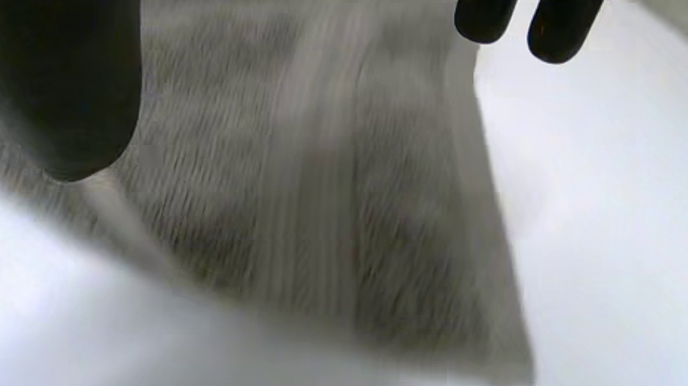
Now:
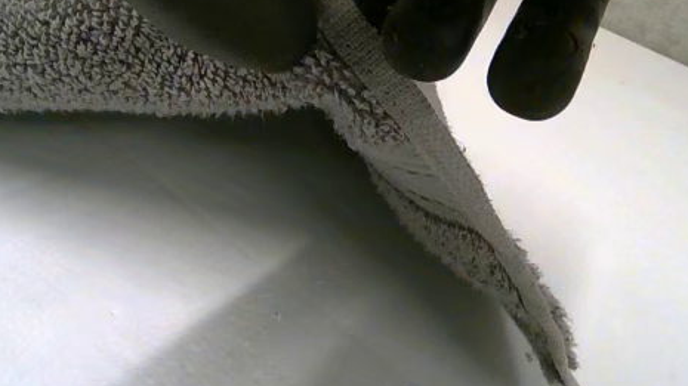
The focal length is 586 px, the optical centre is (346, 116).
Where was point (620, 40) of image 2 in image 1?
out of view
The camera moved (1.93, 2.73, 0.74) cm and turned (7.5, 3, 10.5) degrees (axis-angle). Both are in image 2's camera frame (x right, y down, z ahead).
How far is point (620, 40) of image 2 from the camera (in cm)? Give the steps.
Match in image 1: out of view, so can't triangulate
Estimated depth ≈ 60.1 cm
